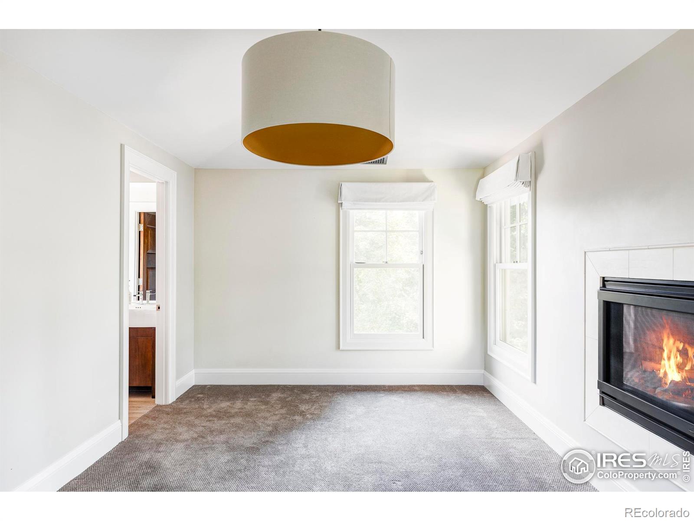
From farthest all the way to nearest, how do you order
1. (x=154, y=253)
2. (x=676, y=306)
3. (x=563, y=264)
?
(x=154, y=253) > (x=563, y=264) > (x=676, y=306)

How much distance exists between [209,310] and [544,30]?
3847mm

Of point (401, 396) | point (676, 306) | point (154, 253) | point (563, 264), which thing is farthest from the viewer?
point (154, 253)

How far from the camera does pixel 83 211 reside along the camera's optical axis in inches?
103

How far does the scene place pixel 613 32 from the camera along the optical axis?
196 cm

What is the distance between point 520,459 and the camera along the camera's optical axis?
9.11 feet

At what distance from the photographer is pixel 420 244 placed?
14.9ft

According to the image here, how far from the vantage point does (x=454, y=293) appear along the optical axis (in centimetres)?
448

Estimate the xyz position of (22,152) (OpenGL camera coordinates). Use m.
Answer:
(-1.65, 0.55, -2.14)

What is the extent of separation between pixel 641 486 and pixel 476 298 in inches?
99.3

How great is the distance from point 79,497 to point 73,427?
1.44 feet

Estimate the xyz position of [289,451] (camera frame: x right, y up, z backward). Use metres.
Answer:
(-0.40, -1.31, -2.88)

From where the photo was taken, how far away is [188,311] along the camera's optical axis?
436 cm

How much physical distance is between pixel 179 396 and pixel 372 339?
6.55 ft

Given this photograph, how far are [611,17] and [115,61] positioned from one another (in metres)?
2.34

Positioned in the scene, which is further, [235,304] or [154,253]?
[154,253]

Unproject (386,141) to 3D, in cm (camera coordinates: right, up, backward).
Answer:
(19, 57, -201)

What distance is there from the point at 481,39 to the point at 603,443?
230 cm

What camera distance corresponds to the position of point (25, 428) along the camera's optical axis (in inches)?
84.8

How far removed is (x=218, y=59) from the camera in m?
2.36

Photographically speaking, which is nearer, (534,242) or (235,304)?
(534,242)

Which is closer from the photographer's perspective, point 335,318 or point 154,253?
point 335,318

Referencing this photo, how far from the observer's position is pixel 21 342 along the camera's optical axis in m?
2.13
